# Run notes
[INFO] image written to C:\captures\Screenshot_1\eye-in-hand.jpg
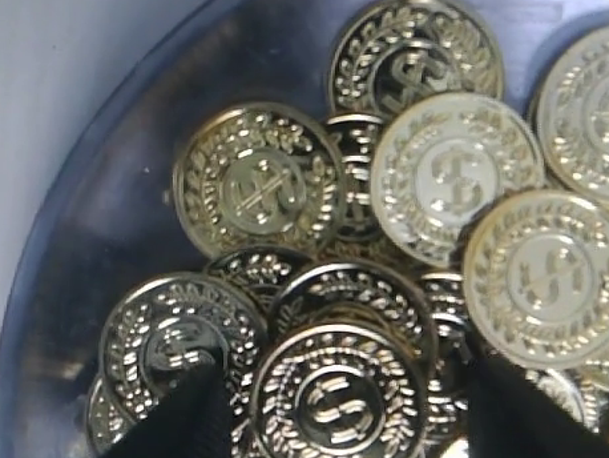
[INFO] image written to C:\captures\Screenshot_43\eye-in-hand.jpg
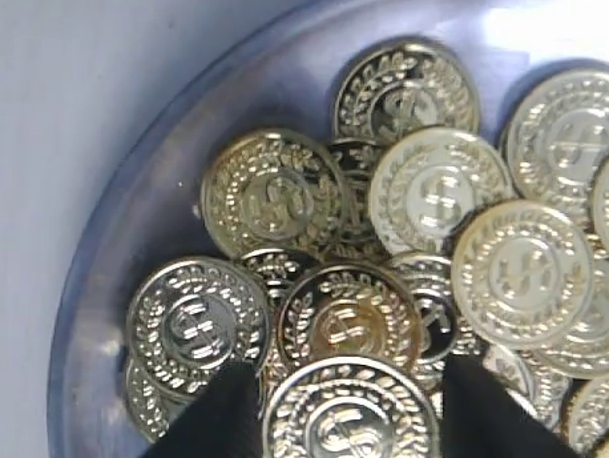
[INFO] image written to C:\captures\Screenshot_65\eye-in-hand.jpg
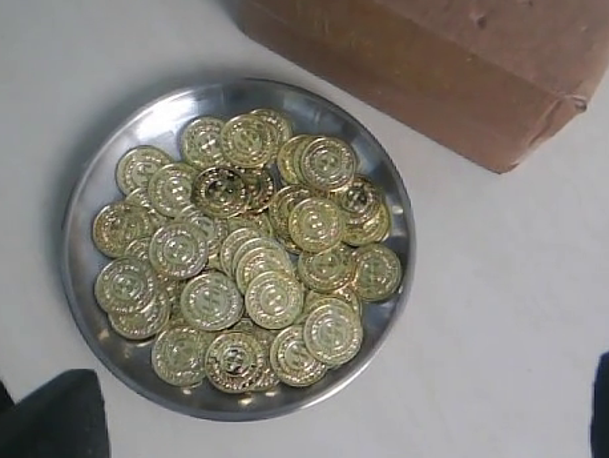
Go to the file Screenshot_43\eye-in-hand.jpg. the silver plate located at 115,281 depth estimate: 16 cm
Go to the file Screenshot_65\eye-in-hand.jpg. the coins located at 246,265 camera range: 39 cm
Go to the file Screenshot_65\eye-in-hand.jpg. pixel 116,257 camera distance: 39 cm
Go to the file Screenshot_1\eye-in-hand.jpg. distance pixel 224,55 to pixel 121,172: 3 cm
